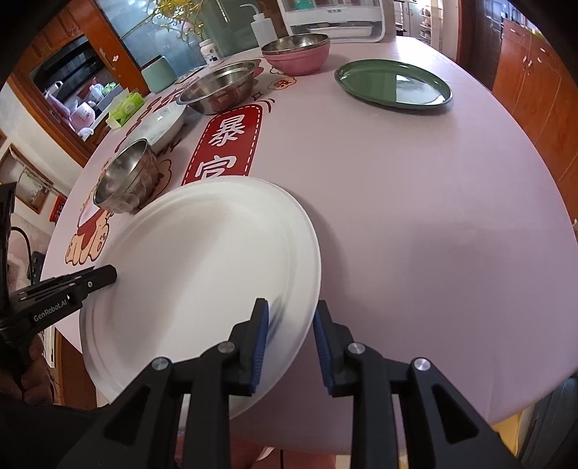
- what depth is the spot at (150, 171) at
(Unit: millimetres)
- ~221 millimeters
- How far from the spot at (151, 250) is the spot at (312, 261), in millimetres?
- ~161 millimeters
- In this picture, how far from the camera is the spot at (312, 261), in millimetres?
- ~129 millimeters
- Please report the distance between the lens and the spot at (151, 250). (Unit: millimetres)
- ~187 millimeters
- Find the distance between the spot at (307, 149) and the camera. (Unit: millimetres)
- ~212 millimeters
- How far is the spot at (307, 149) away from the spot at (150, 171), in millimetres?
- ~191 millimeters
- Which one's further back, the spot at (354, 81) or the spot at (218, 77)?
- the spot at (218, 77)
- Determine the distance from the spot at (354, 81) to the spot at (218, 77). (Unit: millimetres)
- ~254 millimeters
